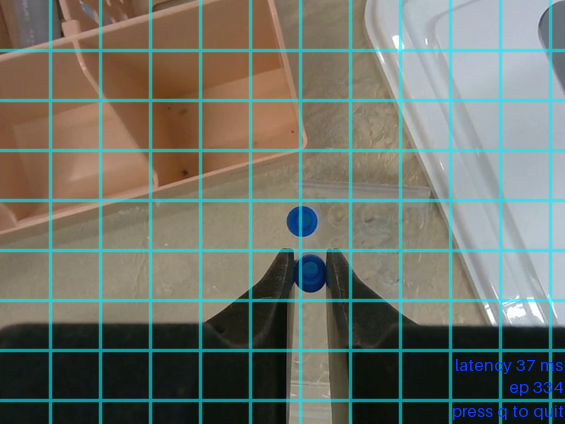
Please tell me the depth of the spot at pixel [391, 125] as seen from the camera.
about 0.240 metres

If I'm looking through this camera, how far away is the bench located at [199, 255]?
about 0.250 metres

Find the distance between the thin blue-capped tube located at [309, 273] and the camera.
about 0.139 metres

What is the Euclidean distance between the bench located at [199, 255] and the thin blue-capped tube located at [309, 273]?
about 0.128 metres

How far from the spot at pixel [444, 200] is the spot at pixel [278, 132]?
about 0.111 metres

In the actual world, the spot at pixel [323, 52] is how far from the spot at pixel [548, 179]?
about 0.158 metres

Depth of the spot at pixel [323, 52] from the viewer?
about 0.244 metres

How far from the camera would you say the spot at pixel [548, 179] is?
about 0.214 metres

